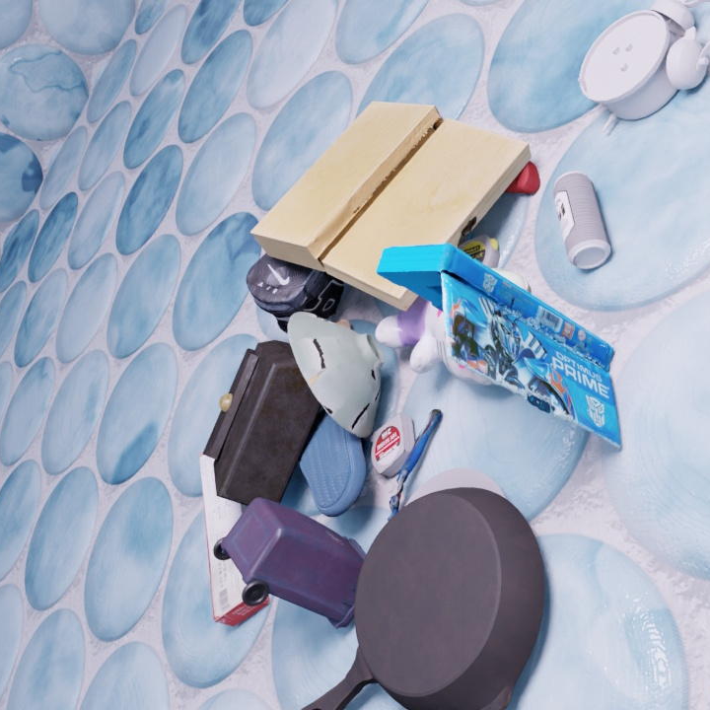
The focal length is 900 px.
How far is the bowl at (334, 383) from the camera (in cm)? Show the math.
Edges: (305, 312), (365, 438)
True size parallel to the image plane ~ 16.6 cm
Apparent size = sqrt((365 - 305)**2 + (438 - 312)**2) = 140 px
Depth = focal length * true size / apparent size = 900 * 16.6 / 140 = 106.7 cm
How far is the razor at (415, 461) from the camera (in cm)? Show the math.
Edges: (439, 409), (388, 519)
True size parallel to the image plane ~ 13.6 cm
Apparent size = sqrt((439 - 388)**2 + (519 - 409)**2) = 121 px
Depth = focal length * true size / apparent size = 900 * 13.6 / 121 = 101.2 cm
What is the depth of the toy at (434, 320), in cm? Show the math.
Edges: (376, 337), (527, 285)
True size parallel to the image plane ~ 17.9 cm
Apparent size = sqrt((527 - 376)**2 + (337 - 285)**2) = 160 px
Depth = focal length * true size / apparent size = 900 * 17.9 / 160 = 100.7 cm
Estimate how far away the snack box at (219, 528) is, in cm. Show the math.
Edges: (213, 458), (228, 625)
True size parallel to the image plane ~ 23.1 cm
Apparent size = sqrt((228 - 213)**2 + (625 - 458)**2) = 168 px
Depth = focal length * true size / apparent size = 900 * 23.1 / 168 = 123.8 cm
